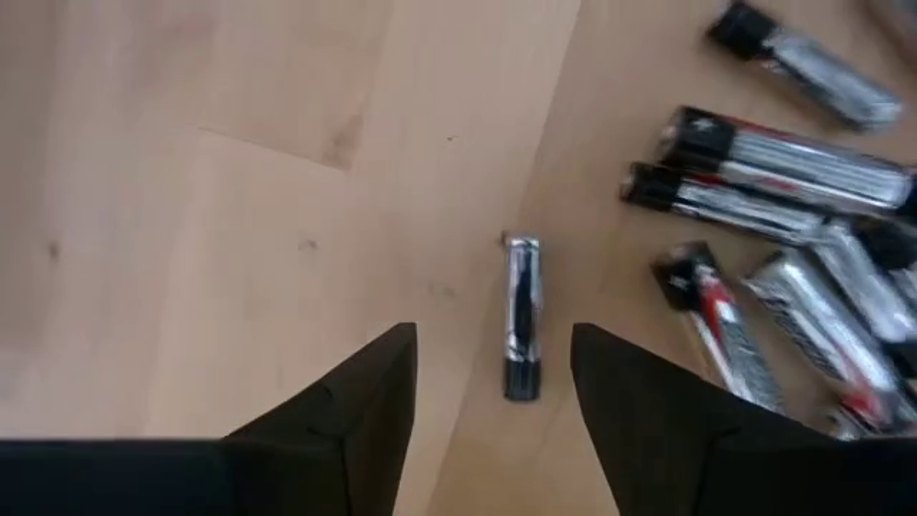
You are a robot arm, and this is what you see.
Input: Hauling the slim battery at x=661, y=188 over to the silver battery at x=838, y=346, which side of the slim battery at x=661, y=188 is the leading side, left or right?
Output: Right.
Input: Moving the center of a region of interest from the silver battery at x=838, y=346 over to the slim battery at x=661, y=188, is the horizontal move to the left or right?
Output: Left.
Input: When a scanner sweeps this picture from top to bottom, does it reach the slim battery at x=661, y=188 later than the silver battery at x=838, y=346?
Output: No.
